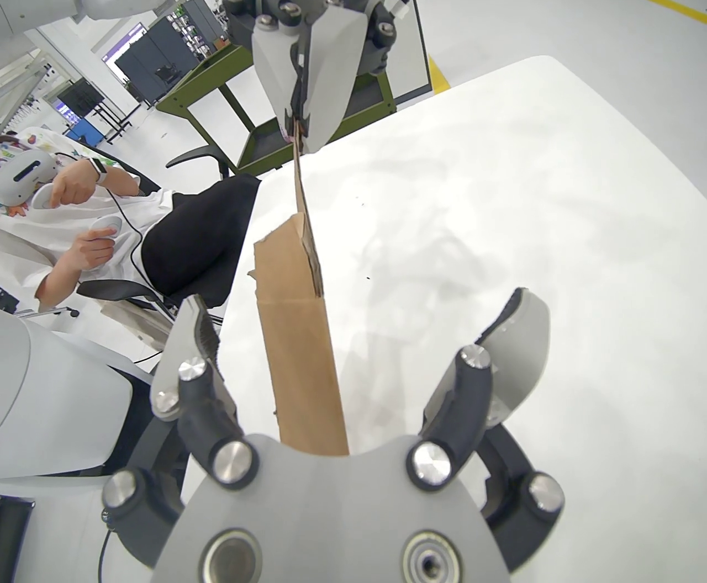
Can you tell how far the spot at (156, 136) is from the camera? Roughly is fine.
~297 cm.
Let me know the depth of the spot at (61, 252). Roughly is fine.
~60 cm.
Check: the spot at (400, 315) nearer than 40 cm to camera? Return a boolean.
True
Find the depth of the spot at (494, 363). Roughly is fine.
~8 cm.
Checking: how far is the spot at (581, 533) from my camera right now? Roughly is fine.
~15 cm.
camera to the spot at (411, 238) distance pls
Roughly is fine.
~33 cm.
